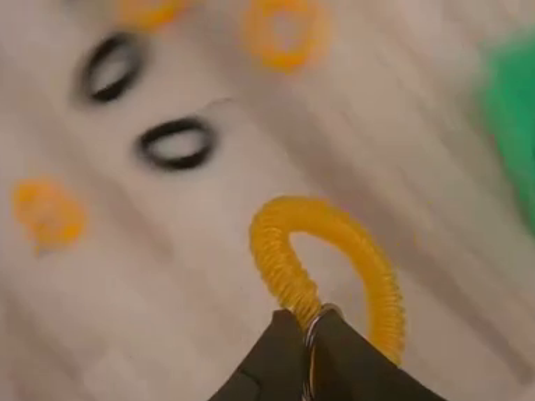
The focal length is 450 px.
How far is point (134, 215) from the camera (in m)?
0.347
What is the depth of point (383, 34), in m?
0.319
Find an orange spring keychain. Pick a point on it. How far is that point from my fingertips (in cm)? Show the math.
Where the fingertips would meet: at (302, 331), depth ≈ 10.9 cm
Orange spring keychain: at (49, 214), depth ≈ 35.0 cm
Ahead = object depth - fingertip depth = 35.0 - 10.9 = 24.1 cm
Right of the fingertips ≈ -17.3 cm
Down from the fingertips ≈ -5.0 cm
Distance = √(ahead² + right² + down²) = √(24.1² + (-17.3)² + (-5.0)²) = 30.1 cm
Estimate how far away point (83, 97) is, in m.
0.337
